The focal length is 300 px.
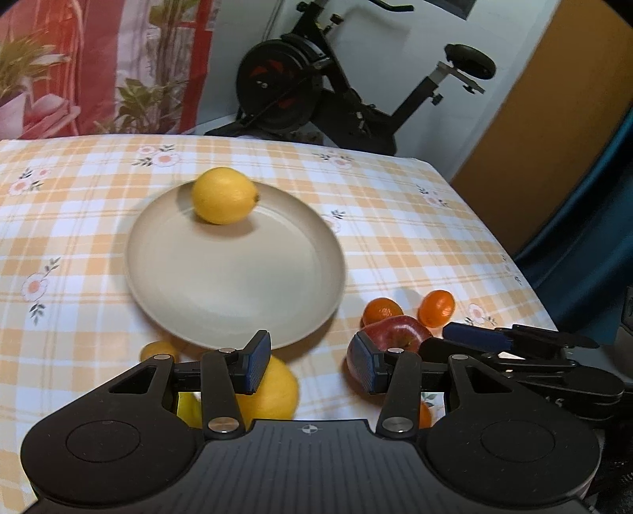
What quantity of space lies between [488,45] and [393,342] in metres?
1.401

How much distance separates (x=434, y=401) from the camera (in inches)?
9.25

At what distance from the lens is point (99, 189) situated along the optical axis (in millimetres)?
269

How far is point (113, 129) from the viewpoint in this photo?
1.920ft

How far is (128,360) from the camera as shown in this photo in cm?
18.1

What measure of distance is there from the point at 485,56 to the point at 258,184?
3.109 ft

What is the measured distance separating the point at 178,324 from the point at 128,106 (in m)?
0.719

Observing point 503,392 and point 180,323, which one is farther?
point 180,323

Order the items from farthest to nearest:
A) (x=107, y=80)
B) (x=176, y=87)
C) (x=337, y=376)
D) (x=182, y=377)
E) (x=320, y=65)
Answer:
(x=320, y=65) → (x=176, y=87) → (x=107, y=80) → (x=337, y=376) → (x=182, y=377)

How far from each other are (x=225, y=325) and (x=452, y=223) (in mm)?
396

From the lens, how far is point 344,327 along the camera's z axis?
0.261m

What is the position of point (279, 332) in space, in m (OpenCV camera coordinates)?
(-0.023, 0.049, 0.223)

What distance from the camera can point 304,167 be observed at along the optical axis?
41.3cm

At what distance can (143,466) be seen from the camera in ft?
0.138

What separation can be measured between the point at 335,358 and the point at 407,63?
4.546 feet

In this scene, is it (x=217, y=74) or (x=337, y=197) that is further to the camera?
(x=217, y=74)

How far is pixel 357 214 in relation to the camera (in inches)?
14.83

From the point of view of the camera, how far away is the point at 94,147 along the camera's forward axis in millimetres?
312

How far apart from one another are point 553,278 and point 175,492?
819mm

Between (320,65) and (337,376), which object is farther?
(320,65)

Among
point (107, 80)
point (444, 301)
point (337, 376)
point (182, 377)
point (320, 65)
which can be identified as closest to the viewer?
point (182, 377)

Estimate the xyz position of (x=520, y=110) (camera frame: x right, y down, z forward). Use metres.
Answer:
(0.568, -0.425, 0.561)

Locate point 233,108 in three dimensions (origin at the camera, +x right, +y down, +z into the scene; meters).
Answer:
(-0.424, -0.888, 1.448)
